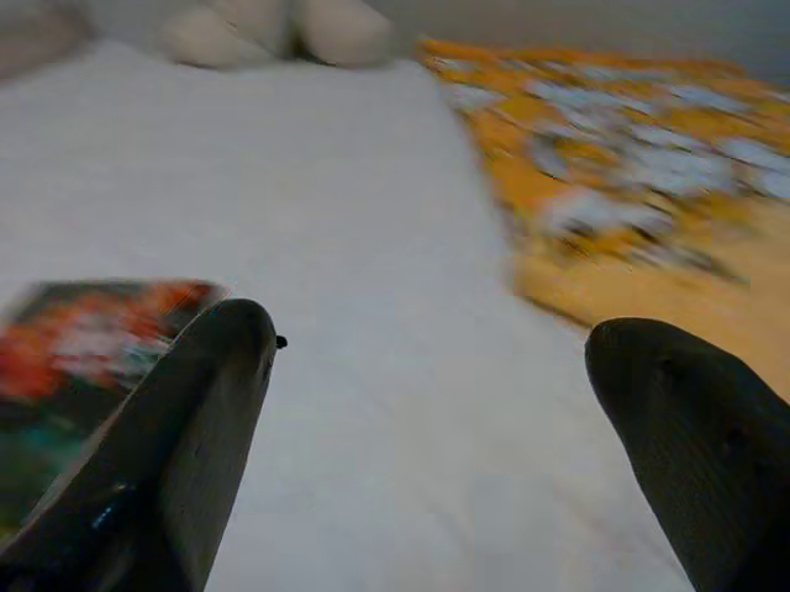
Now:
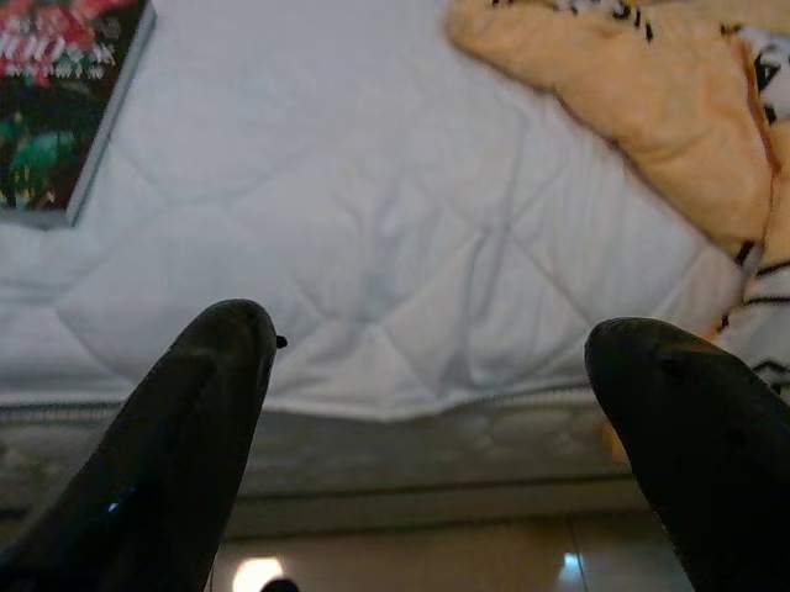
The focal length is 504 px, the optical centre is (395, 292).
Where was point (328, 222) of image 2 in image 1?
[405, 537]
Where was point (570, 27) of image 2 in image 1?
[643, 279]
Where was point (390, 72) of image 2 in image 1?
[457, 337]
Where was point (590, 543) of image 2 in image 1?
out of view
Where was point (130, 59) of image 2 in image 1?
hidden
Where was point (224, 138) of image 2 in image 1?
[281, 431]
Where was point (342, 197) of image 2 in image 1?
[419, 500]
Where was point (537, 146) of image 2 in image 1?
hidden
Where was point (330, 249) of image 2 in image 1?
[408, 577]
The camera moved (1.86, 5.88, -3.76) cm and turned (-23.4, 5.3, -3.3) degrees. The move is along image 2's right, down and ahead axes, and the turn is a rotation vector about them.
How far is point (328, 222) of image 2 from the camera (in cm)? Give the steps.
In image 1: (405, 537)
Lens distortion: small
With the camera's turn undone = (405, 537) rotated by (23.4, -5.3, 3.3) degrees = (352, 313)
Shift in y = 313 - 222 = 91 px
Pixels from centre = 313 - 292 = 21 px
Depth = (focal length * move down - pixels from centre * move ahead) / shift = (504 * 5.88 - 21 * (-3.76)) / 91 = (2963.52 - (-78.96)) / 91 = 3042.48 / 91 = 33.4 cm
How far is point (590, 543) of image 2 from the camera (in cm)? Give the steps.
In image 1: out of view, so can't triangulate
Estimated depth ~ 82.9 cm
